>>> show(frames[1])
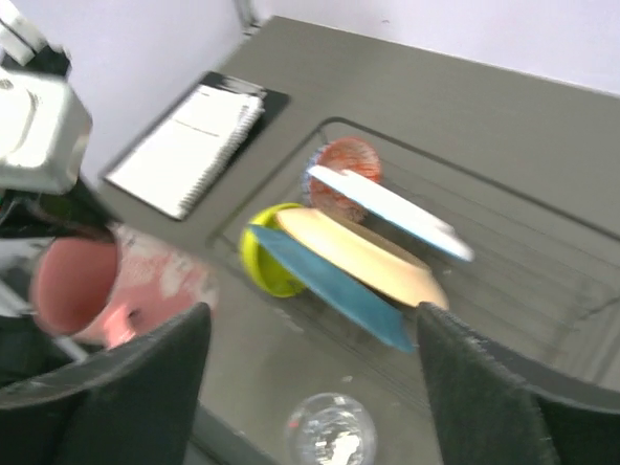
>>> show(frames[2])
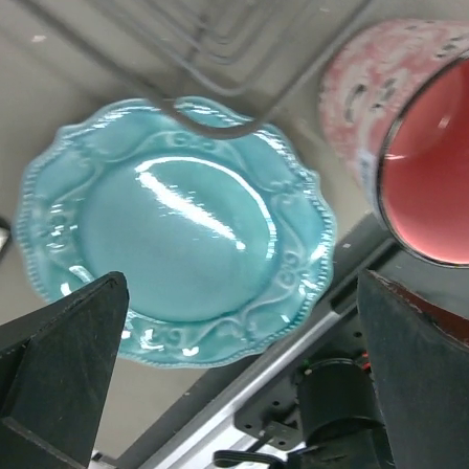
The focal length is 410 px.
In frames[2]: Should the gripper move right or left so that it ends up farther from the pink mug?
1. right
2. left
2
